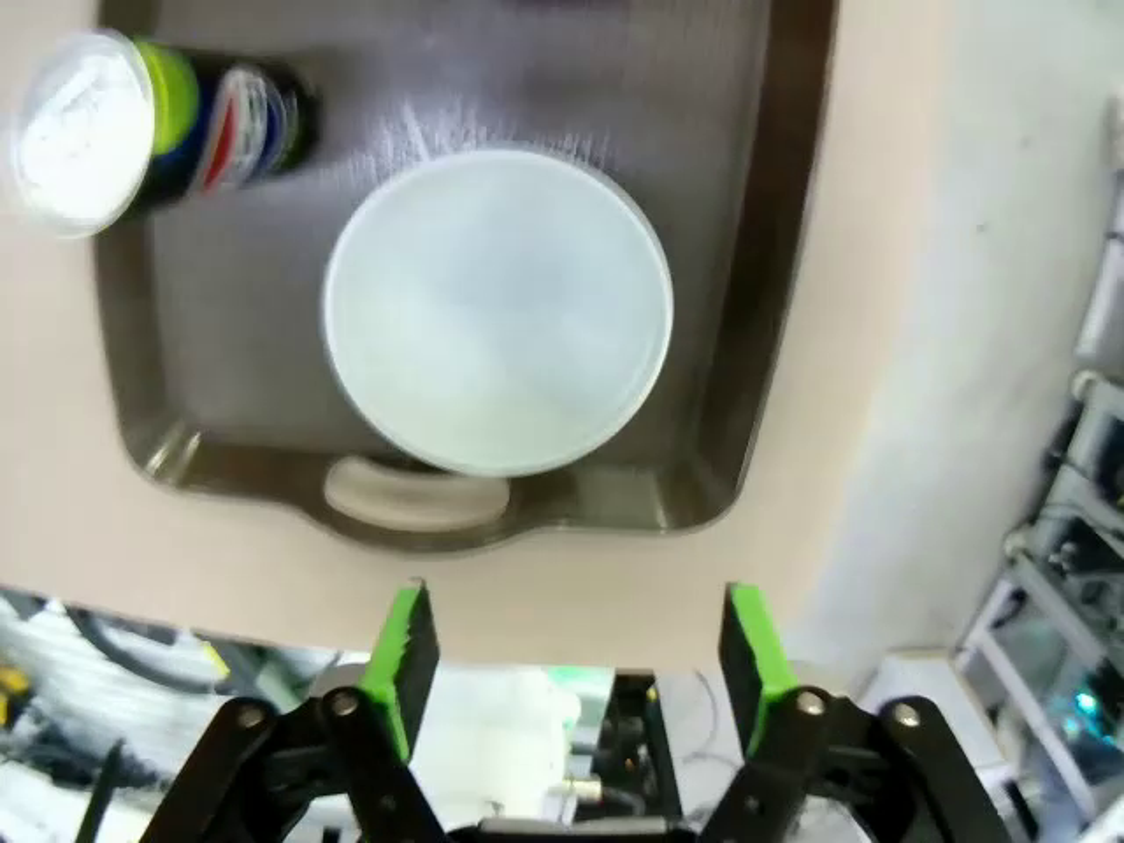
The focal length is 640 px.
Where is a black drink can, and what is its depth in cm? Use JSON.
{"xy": [150, 109], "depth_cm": 10.5}
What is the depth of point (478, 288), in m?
0.246
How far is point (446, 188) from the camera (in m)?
0.211
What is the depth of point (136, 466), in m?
0.249
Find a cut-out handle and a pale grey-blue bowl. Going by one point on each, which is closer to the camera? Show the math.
Cut-out handle: at (417, 497), depth ≈ 28.9 cm
Pale grey-blue bowl: at (496, 311), depth ≈ 25.0 cm
Comparison: 25.0 < 28.9
Answer: pale grey-blue bowl
